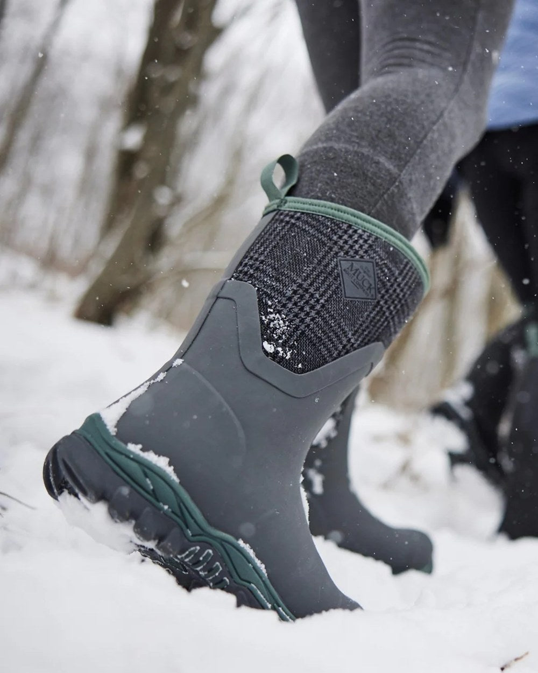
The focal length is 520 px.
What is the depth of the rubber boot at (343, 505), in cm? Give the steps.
Edge pixels: (345, 400), (429, 573)
Physical size ≈ 26.2 cm
Size in pixels = √((429 − 345)² + (573 − 400)²) = 192 px
Depth = focal length × physical size ÷ size in pixels = 520 × 26.2 ÷ 192 = 71.0 cm
